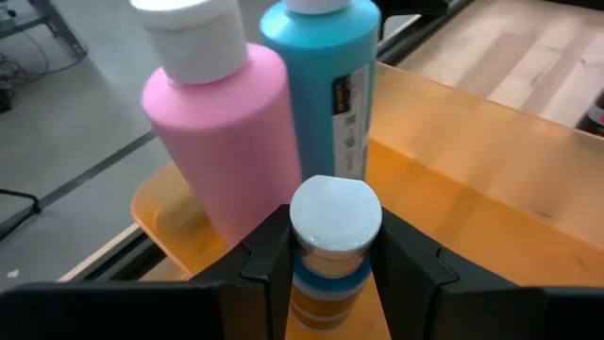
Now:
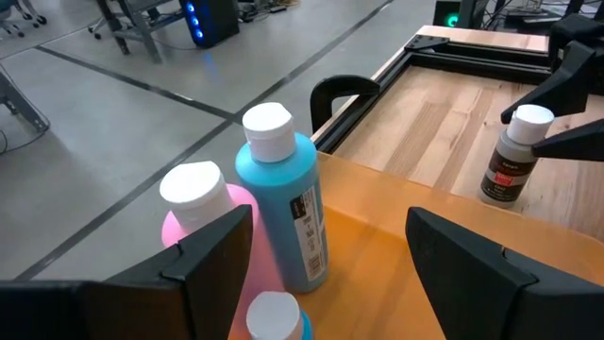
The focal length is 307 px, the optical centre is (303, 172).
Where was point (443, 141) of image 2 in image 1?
[523, 76]
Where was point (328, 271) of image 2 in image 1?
hidden
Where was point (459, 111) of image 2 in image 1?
[548, 45]
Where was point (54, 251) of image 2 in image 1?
[87, 173]
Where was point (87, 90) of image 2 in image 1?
[124, 18]
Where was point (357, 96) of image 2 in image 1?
[417, 17]
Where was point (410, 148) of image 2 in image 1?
[477, 81]
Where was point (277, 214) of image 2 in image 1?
[312, 100]
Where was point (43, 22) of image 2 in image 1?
out of view
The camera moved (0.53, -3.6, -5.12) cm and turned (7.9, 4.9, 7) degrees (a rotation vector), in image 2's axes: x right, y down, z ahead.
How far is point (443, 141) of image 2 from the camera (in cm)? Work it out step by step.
Match in image 1: (523, 76)
Lens distortion: small
Without the rotation = (523, 76) rotated by (-7.9, -4.9, -7) degrees = (469, 102)
Parallax in y = 102 - 141 = -39 px
Pixels from centre = 102 - 172 = -70 px
Depth = (focal length · move down - pixels from centre · move ahead) / parallax = (307 · (-3.6) - (-70) · (-5.12)) / (-39) = (-1105.2 - 358.4) / (-39) = -1463.6 / (-39) = 37.5 cm
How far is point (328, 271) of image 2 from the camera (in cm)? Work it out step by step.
Match in image 1: hidden, so can't triangulate
Depth ≈ 27.0 cm
